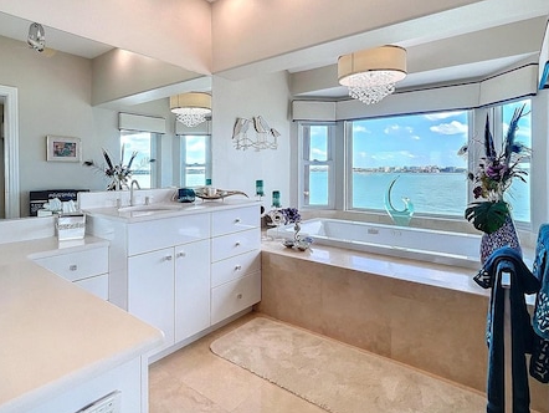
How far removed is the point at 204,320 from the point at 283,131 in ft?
8.59

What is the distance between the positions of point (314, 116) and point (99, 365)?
4127 millimetres

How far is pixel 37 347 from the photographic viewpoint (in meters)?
0.78

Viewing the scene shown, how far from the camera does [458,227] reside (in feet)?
12.7

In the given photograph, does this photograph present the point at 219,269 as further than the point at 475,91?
No

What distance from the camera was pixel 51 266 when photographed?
167cm

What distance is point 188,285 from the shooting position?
2.40 m

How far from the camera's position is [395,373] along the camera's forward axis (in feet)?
7.45

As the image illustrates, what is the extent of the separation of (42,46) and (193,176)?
150 centimetres

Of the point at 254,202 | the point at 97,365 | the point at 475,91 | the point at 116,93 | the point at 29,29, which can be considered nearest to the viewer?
the point at 97,365

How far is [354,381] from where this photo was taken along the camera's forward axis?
2.19 meters

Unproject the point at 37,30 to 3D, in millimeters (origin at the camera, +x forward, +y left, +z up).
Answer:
(1764, 1449, 1074)

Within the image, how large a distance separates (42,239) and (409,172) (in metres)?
3.96

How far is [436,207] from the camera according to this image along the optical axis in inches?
162

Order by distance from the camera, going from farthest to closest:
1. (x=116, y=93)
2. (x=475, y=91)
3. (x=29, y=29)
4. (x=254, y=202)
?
(x=475, y=91)
(x=254, y=202)
(x=116, y=93)
(x=29, y=29)

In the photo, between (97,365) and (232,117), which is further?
(232,117)

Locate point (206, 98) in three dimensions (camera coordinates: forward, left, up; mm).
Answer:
(2923, 649, 1024)

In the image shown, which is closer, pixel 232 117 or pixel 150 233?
pixel 150 233

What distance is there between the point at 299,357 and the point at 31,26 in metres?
2.74

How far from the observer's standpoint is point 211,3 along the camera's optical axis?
109 inches

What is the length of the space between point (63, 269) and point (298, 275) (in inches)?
68.0

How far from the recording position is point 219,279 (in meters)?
2.65

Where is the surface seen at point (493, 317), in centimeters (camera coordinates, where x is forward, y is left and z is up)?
(139, -84, -42)
